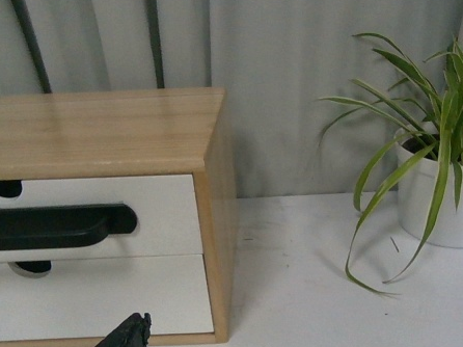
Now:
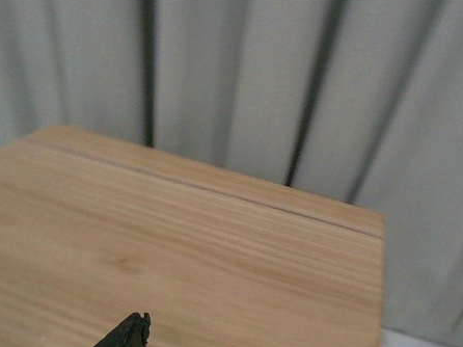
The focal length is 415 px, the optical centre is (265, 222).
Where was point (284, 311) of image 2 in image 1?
[156, 124]
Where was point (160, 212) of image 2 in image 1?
[66, 112]
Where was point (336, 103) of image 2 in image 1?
[169, 18]
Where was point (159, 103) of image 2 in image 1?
[46, 58]
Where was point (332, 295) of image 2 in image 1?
[187, 115]
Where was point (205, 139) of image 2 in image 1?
[90, 78]
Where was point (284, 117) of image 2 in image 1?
[138, 40]
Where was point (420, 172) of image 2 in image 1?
[245, 54]
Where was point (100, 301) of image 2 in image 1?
[37, 141]
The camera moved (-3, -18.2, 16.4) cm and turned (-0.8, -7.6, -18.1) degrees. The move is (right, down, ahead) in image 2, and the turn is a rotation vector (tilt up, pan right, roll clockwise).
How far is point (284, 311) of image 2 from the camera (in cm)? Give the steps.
Same point in image 1: (156, 124)
Lens distortion: small
Corrected for the turn = (156, 124) rotated by (0.8, 7.6, 18.1) degrees = (248, 100)
Disparity in y = 100 − 311 = -211 px
Pixels from centre = 100 − 222 = -122 px
Depth = (focal length × move down − pixels from centre × move ahead) ÷ disparity = (415 × (-18.2) − (-122) × 16.4) ÷ (-211) = (-7553 − (-2000.8)) ÷ (-211) = -5552.2 ÷ (-211) = 26.3 cm
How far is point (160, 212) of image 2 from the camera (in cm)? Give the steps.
Same point in image 1: (66, 112)
Lens distortion: small
Corrected for the turn = (66, 112) rotated by (0.8, 7.6, 18.1) degrees = (171, 65)
Disparity in y = 65 − 212 = -147 px
Pixels from centre = 65 − 222 = -157 px
Depth = (focal length × move down − pixels from centre × move ahead) ÷ disparity = (415 × (-18.2) − (-157) × 16.4) ÷ (-147) = (-7553 − (-2574.8)) ÷ (-147) = -4978.2 ÷ (-147) = 33.9 cm
